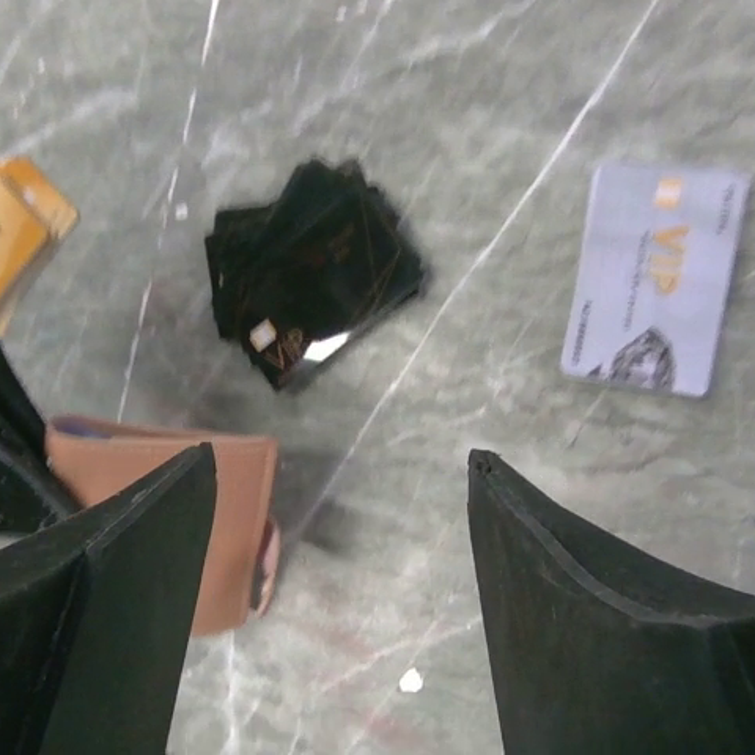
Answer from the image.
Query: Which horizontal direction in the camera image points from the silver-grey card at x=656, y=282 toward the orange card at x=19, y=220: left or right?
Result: left
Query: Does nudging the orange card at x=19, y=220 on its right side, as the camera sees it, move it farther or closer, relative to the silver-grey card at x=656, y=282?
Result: farther
